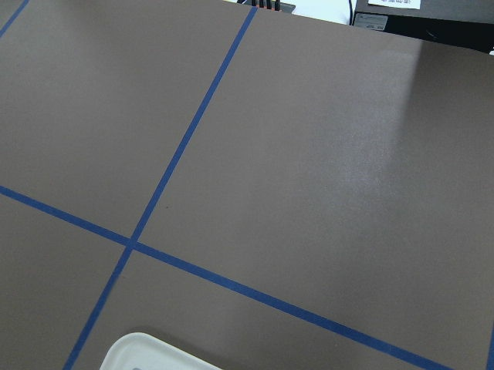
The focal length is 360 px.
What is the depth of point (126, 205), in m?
0.453
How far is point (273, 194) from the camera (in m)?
0.435
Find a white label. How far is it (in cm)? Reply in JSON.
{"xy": [374, 22], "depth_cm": 58.5}
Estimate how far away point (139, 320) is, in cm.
39.8
